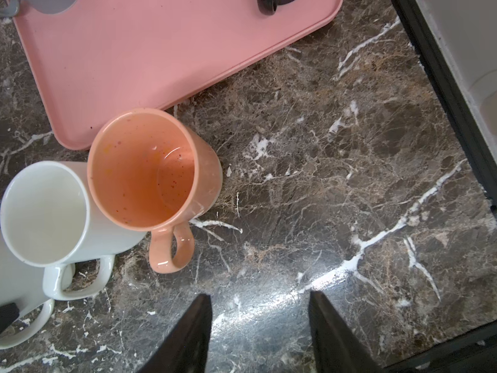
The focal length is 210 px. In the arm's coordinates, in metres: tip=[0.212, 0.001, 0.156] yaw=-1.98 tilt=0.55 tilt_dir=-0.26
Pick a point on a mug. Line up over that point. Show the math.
Mug: at (56, 229)
Spot straight below the gripper: (270, 241)
Error right in the image ≈ -0.205 m
Error up in the image ≈ 0.019 m
Image right, in the arm's axes = (cos(yaw), sin(yaw)) = (cos(-1.98), sin(-1.98)) = (-0.398, -0.917)
Image up, in the arm's axes = (-sin(yaw), cos(yaw)) = (0.917, -0.398)
Move = error right × image right + error up × image up = -0.205 × (-0.398, -0.917) + 0.019 × (0.917, -0.398) = (0.099, 0.180) m
New position = tip + move = (0.212, 0.001) + (0.099, 0.180) = (0.311, 0.181) m
Distance to move = √(0.099² + 0.180²) = 0.205 m
Already lined up (within 0.02 m)? 0.205 ≥ 0.02, so no
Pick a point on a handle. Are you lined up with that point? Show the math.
Handle: at (164, 264)
Spot straight below the gripper: (270, 241)
Error right in the image ≈ -0.079 m
Error up in the image ≈ -0.002 m
Image right, in the arm's axes = (cos(yaw), sin(yaw)) = (cos(-1.98), sin(-1.98)) = (-0.398, -0.917)
Image up, in the arm's axes = (-sin(yaw), cos(yaw)) = (0.917, -0.398)
Move = error right × image right + error up × image up = -0.079 × (-0.398, -0.917) + (-0.002) × (0.917, -0.398) = (0.030, 0.073) m
New position = tip + move = (0.212, 0.001) + (0.030, 0.073) = (0.242, 0.074) m
Distance to move = √(0.030² + 0.073²) = 0.079 m
Lined up (within 0.02 m)? 0.079 ≥ 0.02, so no
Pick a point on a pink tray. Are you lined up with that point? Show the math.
Pink tray: at (116, 56)
Spot straight below the gripper: (270, 241)
Error right in the image ≈ -0.192 m
Error up in the image ≈ 0.216 m
Image right, in the arm's axes = (cos(yaw), sin(yaw)) = (cos(-1.98), sin(-1.98)) = (-0.398, -0.917)
Image up, in the arm's axes = (-sin(yaw), cos(yaw)) = (0.917, -0.398)
Move = error right × image right + error up × image up = -0.192 × (-0.398, -0.917) + 0.216 × (0.917, -0.398) = (0.274, 0.090) m
New position = tip + move = (0.212, 0.001) + (0.274, 0.090) = (0.486, 0.091) m
Distance to move = √(0.274² + 0.090²) = 0.288 m
Lined up (within 0.02 m)? 0.288 ≥ 0.02, so no
